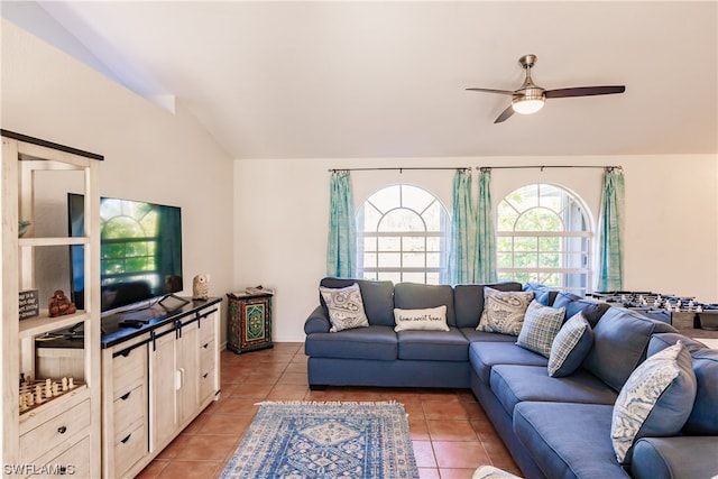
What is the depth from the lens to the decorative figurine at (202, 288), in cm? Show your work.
Edges: (200, 274), (200, 299)
Physical size across the view ≈ 22.4 cm
Size in the image = 299 - 274 = 25 px
Focal length ≈ 360 px
Depth = focal length × physical size / size in the image = 360 × 22.4 / 25 = 322.6 cm
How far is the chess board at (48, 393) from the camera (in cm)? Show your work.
Edges: (19, 412), (82, 382)
Physical size across the view ≈ 31.8 cm
Size in the image = √((82 - 19)² + (412 - 382)²) = 70 px
Depth = focal length × physical size / size in the image = 360 × 31.8 / 70 = 163.5 cm
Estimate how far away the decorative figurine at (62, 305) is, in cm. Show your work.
Edges: (48, 308), (76, 308)
Physical size across the view ≈ 13.5 cm
Size in the image = 76 - 48 = 28 px
Depth = focal length × physical size / size in the image = 360 × 13.5 / 28 = 173.6 cm
